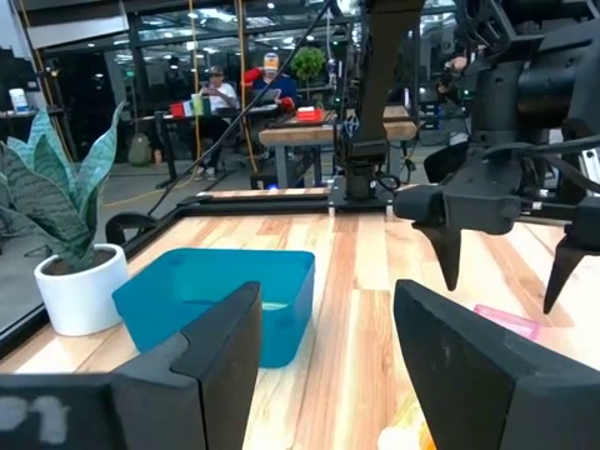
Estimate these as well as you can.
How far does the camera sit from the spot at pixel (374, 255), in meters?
About 0.588 meters.
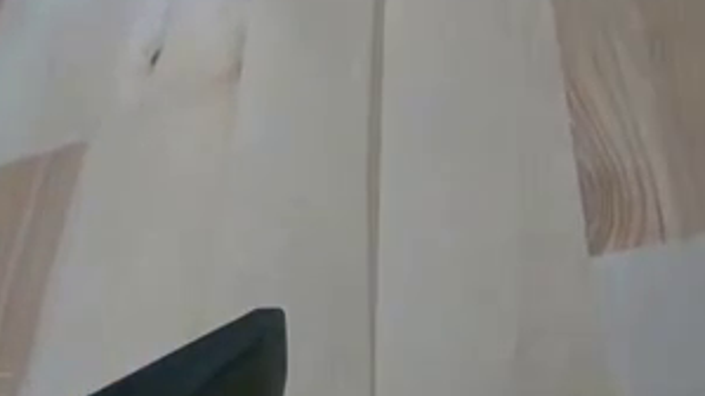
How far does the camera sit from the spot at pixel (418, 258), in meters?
About 0.158 meters.
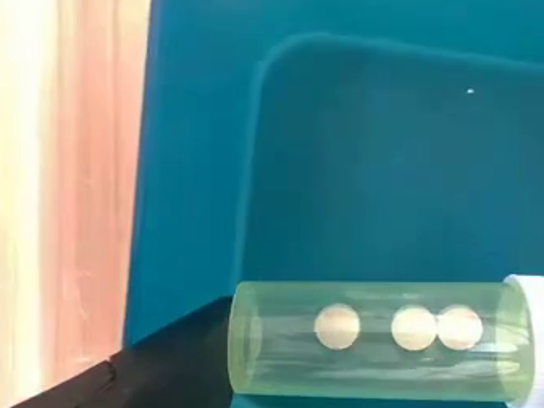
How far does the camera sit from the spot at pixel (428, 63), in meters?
About 0.144 meters.
